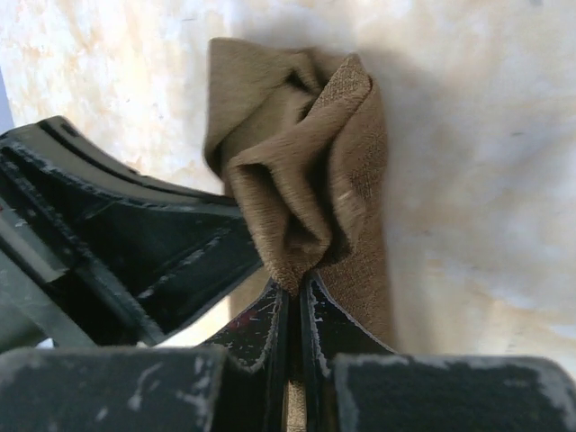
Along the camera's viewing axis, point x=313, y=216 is 13.0cm out.
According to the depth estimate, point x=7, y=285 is 13.7cm from the camera.
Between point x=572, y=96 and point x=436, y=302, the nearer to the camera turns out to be point x=572, y=96.
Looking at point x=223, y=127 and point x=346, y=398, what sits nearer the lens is point x=346, y=398.
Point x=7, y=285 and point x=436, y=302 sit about 16.0cm from each other.
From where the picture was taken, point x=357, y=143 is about 14.1cm away.
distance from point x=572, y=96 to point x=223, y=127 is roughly 13.8cm
